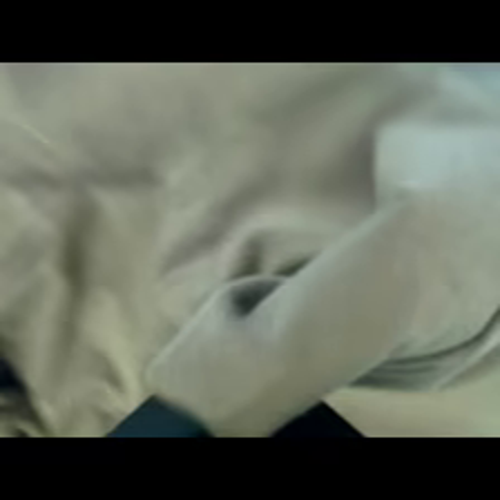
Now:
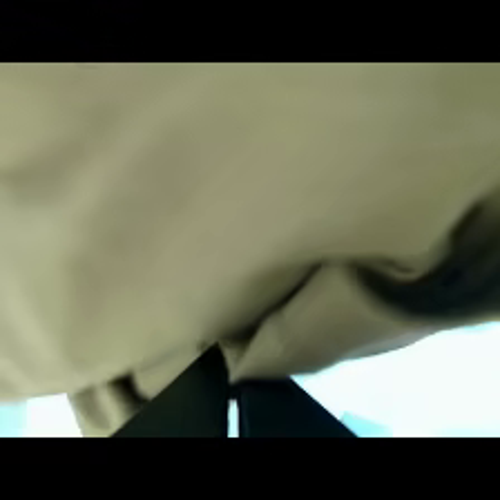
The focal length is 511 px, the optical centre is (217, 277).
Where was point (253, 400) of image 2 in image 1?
on the gripper
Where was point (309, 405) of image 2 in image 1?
on the gripper
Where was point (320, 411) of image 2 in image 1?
on the gripper
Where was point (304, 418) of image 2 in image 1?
on the gripper
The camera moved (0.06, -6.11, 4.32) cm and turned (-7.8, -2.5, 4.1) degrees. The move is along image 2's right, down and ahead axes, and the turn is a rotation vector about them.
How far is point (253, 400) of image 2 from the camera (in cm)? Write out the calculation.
In image 1: it moves with the camera, so can't triangulate
Depth ≈ 14.8 cm
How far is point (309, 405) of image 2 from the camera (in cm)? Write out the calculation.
In image 1: it moves with the camera, so can't triangulate
Depth ≈ 13.6 cm
